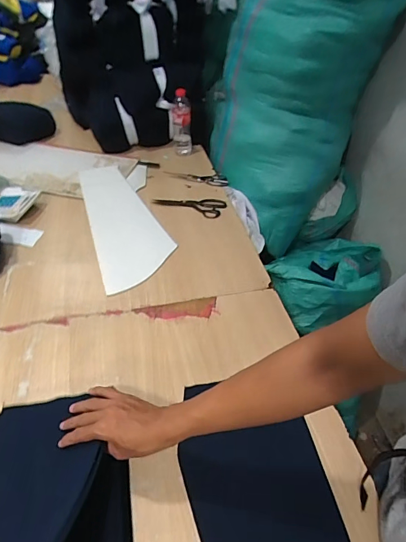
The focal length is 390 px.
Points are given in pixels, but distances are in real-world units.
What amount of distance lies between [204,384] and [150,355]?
0.124 metres

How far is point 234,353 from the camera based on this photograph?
78.8 centimetres

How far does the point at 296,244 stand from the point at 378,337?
1074 millimetres

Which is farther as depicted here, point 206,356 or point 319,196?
point 319,196

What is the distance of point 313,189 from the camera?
1.302 meters

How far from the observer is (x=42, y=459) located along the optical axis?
1.950 feet

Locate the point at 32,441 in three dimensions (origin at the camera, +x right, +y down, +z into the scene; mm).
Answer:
(-265, 264, 609)

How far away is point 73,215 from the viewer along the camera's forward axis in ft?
3.784

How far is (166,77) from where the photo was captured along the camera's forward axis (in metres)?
1.349

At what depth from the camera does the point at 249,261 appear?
3.277ft

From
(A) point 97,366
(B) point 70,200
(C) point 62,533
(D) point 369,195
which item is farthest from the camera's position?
(D) point 369,195

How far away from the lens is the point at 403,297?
33.1 centimetres

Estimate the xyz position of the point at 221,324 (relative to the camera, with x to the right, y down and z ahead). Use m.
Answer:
(0.039, 0.115, 0.836)

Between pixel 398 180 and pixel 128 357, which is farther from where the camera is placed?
pixel 398 180

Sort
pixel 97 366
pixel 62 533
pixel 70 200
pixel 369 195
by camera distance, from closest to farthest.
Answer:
pixel 62 533 → pixel 97 366 → pixel 70 200 → pixel 369 195

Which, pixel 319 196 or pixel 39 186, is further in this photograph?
pixel 319 196

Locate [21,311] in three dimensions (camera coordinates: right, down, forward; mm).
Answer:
(-389, 86, 839)

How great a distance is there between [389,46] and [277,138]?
38.7 cm

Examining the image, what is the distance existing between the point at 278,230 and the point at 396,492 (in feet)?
2.951

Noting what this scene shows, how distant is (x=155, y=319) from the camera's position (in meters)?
0.840

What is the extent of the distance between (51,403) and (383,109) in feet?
4.186

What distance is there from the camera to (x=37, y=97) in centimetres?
200.8

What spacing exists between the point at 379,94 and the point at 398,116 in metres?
0.113
